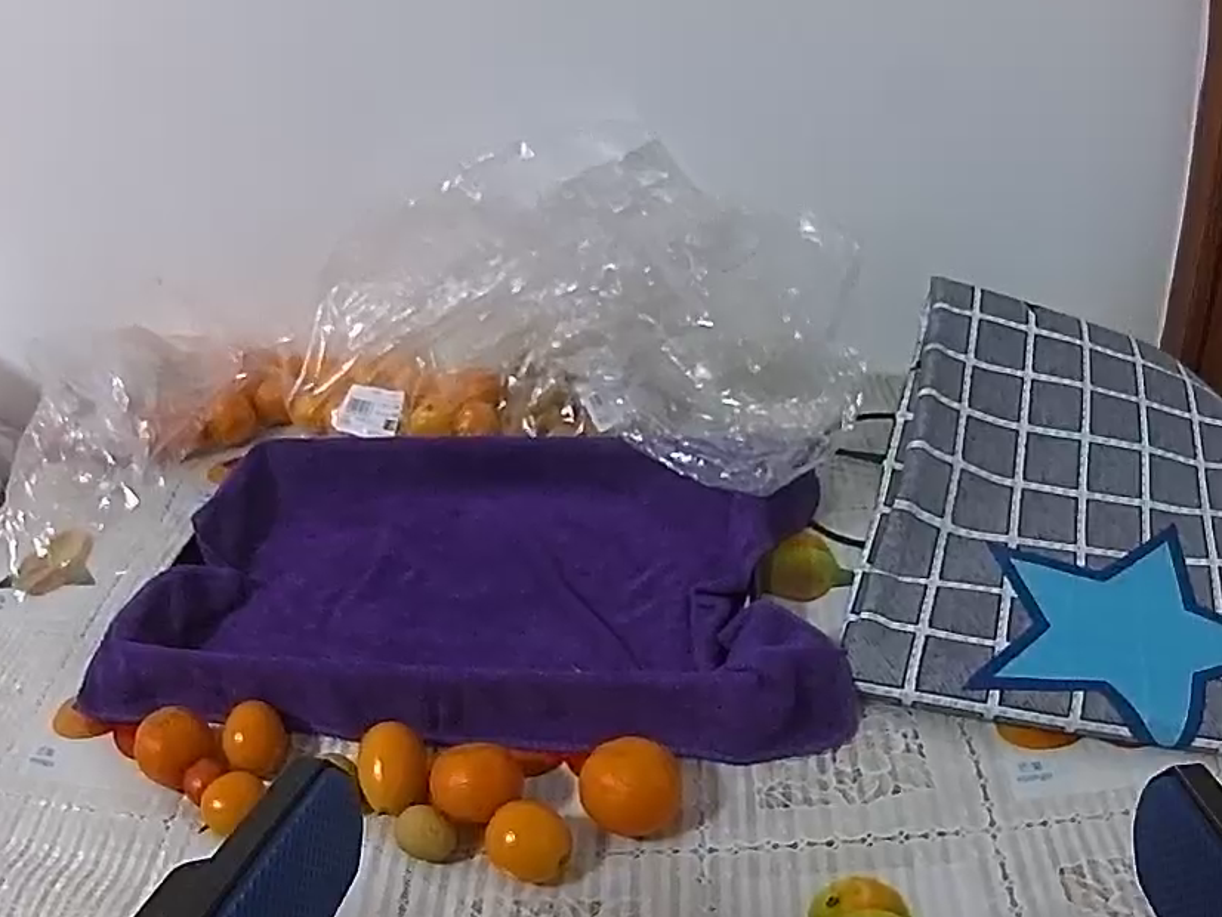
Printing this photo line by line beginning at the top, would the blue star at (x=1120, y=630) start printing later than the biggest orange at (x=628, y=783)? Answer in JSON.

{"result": "no"}

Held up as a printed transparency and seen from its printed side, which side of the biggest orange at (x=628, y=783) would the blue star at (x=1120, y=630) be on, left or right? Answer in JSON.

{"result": "right"}

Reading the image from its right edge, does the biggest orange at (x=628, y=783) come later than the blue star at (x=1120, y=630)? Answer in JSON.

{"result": "yes"}

